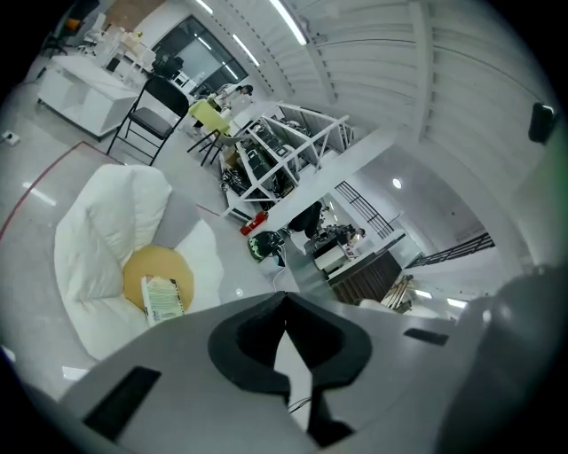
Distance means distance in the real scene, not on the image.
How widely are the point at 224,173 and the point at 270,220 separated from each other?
124.2 centimetres

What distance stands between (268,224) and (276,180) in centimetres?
68.6

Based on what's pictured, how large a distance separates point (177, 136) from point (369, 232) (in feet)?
27.673

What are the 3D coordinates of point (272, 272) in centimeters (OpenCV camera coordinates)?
(-15.6, 61.2, 173.5)

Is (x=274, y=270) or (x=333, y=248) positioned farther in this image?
(x=333, y=248)

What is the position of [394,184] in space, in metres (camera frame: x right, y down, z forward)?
(5.944, -2.289, 5.888)

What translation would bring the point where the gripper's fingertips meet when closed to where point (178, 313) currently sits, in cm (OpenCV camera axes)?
(-45.2, 31.1, 30.7)

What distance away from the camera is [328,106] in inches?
92.20

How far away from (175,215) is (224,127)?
283.4 centimetres

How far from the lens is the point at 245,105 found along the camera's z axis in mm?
4016

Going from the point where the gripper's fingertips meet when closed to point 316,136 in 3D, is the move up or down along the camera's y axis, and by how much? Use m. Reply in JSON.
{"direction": "up", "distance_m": 1.160}

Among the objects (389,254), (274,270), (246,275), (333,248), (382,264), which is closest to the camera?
(246,275)

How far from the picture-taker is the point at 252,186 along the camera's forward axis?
164.2 cm

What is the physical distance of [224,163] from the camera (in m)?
2.616

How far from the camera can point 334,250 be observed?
3.081 meters

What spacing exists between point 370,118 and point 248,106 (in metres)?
4.761

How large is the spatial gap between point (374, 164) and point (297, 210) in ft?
23.618

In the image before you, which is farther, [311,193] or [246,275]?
[311,193]

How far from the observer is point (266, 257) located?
1.709 m

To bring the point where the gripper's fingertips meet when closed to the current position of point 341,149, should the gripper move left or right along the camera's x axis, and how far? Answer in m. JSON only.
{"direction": "right", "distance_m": 0.874}

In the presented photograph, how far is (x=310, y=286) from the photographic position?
7.368 ft

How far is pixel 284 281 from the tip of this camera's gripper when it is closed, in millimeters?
1710

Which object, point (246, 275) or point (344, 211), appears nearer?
point (246, 275)

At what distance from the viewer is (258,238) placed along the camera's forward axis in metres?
1.771

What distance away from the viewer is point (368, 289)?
3482mm

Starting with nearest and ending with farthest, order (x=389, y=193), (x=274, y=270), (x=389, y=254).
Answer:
1. (x=274, y=270)
2. (x=389, y=254)
3. (x=389, y=193)

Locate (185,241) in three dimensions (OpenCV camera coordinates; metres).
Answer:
(-0.607, 0.090, 0.716)
